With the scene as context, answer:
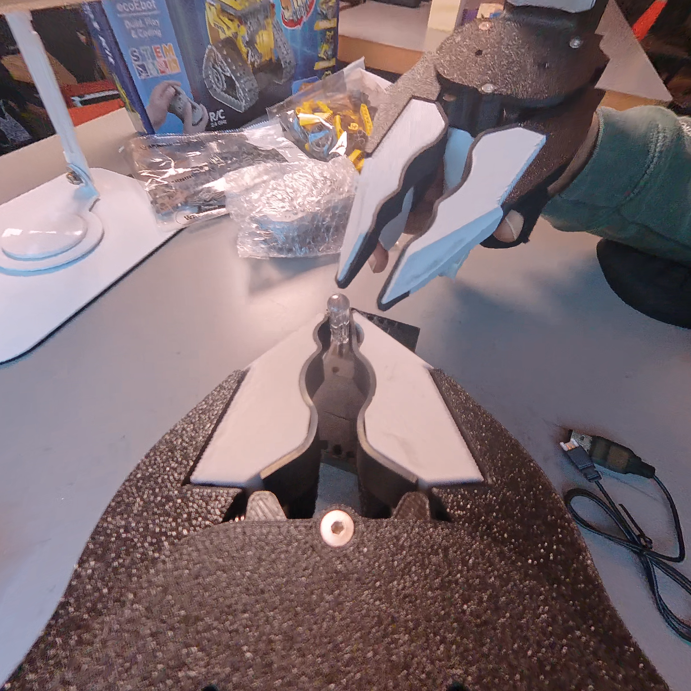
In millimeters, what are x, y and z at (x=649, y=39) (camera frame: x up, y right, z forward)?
(3284, 3261, 3114)

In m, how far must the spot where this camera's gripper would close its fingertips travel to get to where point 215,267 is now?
0.17

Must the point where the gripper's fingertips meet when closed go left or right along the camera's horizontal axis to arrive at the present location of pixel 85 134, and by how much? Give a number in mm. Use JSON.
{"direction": "left", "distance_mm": 336}

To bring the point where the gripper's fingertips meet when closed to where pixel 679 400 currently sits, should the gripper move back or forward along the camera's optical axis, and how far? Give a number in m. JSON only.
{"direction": "forward", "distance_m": 0.062}

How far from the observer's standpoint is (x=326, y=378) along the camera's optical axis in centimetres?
17.9

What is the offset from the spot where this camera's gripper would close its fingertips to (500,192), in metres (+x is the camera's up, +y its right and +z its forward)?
(0.050, 0.065, -0.030)

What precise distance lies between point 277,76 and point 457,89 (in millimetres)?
413

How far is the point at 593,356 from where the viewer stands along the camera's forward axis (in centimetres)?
23.2

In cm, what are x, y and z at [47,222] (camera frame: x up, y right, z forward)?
(11.1, -26.9, 26.2)

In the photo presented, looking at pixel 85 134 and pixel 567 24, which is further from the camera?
pixel 85 134

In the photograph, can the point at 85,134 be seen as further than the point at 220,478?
Yes

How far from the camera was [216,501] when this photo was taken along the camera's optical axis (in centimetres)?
6.0

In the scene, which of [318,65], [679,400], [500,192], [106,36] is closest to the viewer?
[500,192]

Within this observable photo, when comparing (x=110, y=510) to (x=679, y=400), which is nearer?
(x=110, y=510)

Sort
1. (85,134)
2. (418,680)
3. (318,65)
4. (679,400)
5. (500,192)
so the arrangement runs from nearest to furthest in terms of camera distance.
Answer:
(418,680)
(500,192)
(679,400)
(85,134)
(318,65)

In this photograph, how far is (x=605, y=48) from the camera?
560 mm

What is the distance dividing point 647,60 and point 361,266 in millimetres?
803

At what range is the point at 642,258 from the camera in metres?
0.27

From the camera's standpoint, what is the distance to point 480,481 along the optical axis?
6.4 cm

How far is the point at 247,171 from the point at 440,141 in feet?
0.66

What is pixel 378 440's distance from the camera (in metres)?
0.07

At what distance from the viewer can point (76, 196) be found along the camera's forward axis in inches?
11.44

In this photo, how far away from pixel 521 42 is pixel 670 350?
0.26 metres

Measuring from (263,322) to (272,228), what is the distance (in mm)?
84

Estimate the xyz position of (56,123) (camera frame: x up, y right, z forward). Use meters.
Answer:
(0.188, -0.245, 0.246)

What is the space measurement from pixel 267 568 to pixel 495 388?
20.4 cm

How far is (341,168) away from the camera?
0.29 metres
